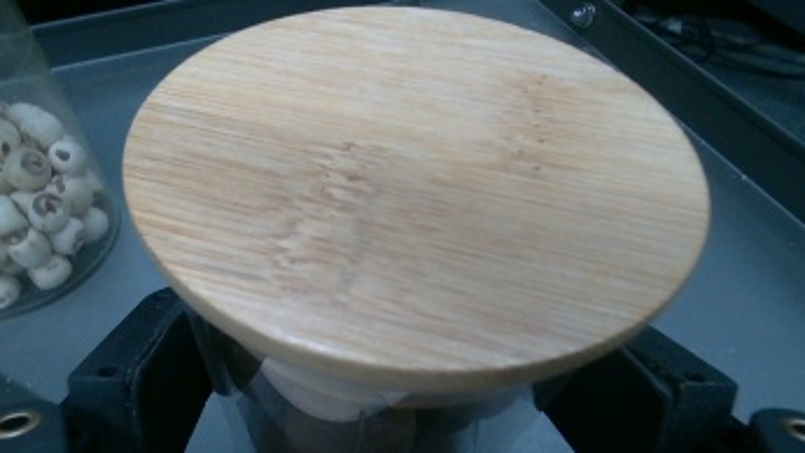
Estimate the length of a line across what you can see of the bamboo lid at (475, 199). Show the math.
Real size ≈ 5.6 cm
Edge pixels: (127, 199), (708, 199)
Apparent size = 708 − 127 = 581 px
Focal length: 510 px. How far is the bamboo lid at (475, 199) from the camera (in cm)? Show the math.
Distance from the camera = focal length × real size / apparent size = 510 × 5.6 / 581 = 4.9 cm
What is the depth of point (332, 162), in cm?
5.3
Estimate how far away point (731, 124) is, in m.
0.18
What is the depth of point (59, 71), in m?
0.23
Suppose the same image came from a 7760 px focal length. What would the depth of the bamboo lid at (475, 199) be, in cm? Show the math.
Distance from the camera = focal length × real size / apparent size = 7760 × 5.6 / 581 = 74.8 cm
